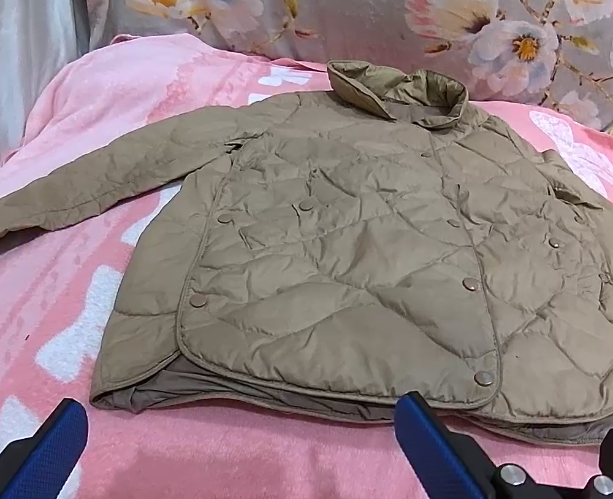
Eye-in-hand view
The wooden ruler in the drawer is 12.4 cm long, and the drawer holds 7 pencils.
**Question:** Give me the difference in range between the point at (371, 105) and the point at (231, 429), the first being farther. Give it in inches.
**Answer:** ~13 inches

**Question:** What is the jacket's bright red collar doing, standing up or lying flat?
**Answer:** The collar isn't red; it's khaki, and it's standing up.

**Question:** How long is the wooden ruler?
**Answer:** 12.4 cm

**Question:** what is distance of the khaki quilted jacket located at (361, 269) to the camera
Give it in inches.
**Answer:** ~11 inches

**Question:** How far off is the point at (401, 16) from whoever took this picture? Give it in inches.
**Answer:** ~23 inches

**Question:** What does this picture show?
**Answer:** A khaki quilted jacket is spread out on a pink and white blanket, with floral fabric behind it and gripper fingers at the bottom edge.

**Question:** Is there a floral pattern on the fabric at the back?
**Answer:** Yes, it has flowers on it.

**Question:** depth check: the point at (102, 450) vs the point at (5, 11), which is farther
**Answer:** the point at (5, 11)

